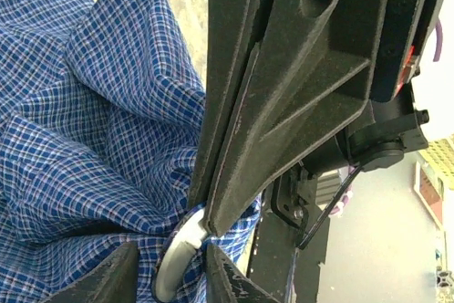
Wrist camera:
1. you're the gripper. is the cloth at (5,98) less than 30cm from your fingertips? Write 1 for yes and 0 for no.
1
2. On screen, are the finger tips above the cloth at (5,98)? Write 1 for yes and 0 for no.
0
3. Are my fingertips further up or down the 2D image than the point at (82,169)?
down
